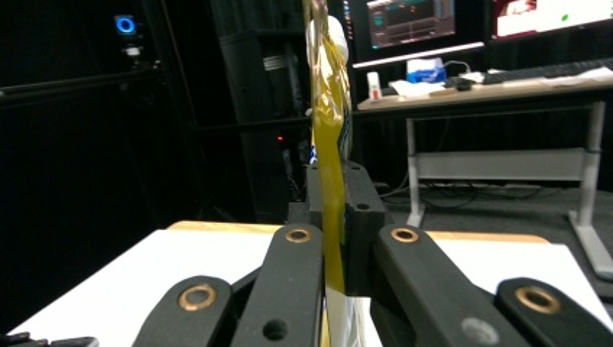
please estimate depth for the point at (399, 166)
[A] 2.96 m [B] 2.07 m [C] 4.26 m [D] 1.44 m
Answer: [B] 2.07 m
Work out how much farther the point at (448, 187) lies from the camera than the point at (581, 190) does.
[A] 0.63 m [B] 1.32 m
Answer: [A] 0.63 m
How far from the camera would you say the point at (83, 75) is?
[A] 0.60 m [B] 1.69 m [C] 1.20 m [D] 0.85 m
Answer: [C] 1.20 m
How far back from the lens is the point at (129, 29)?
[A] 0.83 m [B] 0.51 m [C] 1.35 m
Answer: [C] 1.35 m
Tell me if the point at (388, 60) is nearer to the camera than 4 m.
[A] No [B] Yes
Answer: [B] Yes
